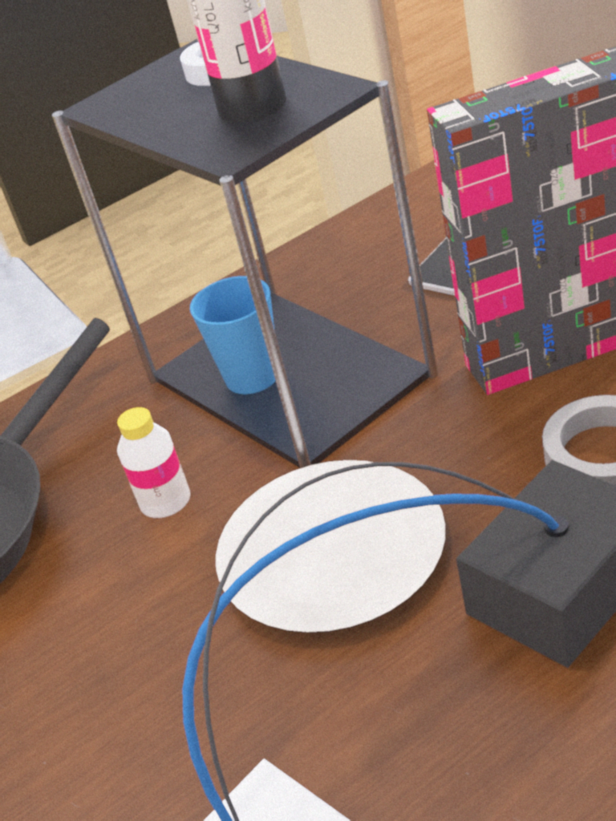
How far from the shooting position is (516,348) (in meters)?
1.144

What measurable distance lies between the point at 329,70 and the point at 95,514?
463mm

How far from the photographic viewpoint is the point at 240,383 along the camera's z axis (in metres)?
1.221

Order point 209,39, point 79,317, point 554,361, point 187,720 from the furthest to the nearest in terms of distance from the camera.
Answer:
1. point 79,317
2. point 554,361
3. point 209,39
4. point 187,720

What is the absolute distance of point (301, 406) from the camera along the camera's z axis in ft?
3.931

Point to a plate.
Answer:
(338, 560)

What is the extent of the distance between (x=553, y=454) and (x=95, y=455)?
459 mm

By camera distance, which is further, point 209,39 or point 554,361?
point 554,361

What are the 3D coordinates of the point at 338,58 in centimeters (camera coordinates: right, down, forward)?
(5.6, -65.5, 225.1)

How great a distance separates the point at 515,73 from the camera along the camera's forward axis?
2529 millimetres

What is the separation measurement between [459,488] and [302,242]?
0.485 metres

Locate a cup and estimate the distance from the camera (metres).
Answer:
[236, 337], 1.174 metres

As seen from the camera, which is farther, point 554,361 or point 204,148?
point 554,361

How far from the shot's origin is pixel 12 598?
108.6 cm

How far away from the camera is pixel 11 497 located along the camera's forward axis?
3.901ft

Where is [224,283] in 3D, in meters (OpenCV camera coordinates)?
(-0.084, -0.128, 1.222)

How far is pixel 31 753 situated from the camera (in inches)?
37.35

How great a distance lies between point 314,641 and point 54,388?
421mm

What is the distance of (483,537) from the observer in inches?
36.73
